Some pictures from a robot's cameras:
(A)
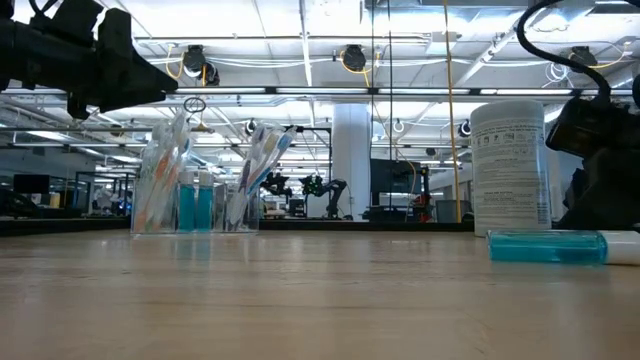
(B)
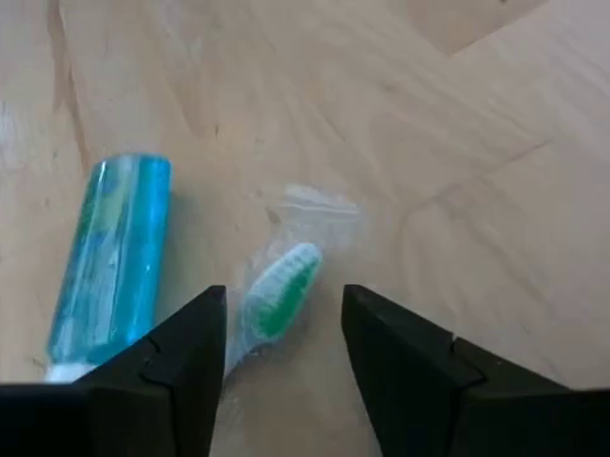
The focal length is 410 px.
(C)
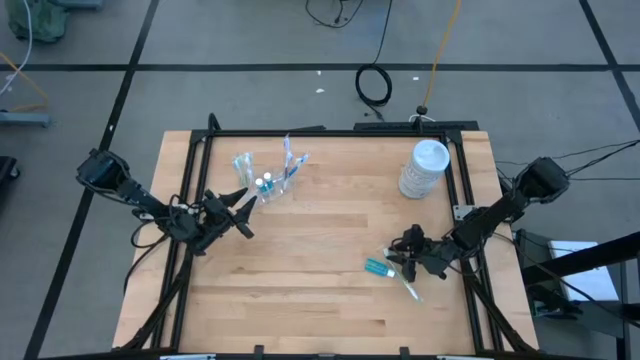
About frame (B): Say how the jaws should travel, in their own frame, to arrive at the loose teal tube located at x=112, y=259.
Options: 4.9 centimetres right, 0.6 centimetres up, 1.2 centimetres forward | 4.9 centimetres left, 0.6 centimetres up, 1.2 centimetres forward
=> 4.9 centimetres left, 0.6 centimetres up, 1.2 centimetres forward
